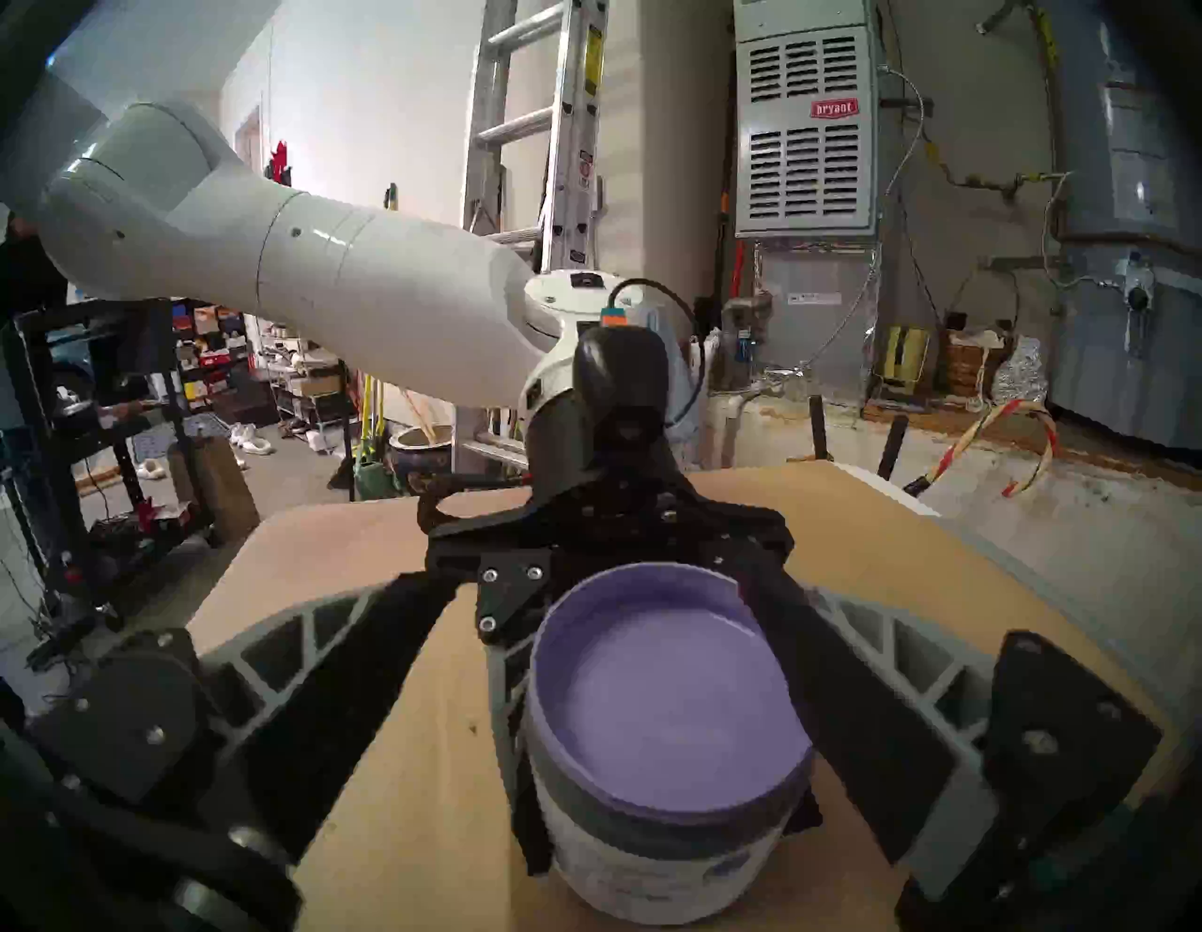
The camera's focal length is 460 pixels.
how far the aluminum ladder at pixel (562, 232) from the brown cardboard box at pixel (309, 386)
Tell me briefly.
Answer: Around 2245 millimeters, point to point.
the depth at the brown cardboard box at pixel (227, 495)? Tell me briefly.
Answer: It's roughly 1705 millimeters from the lens.
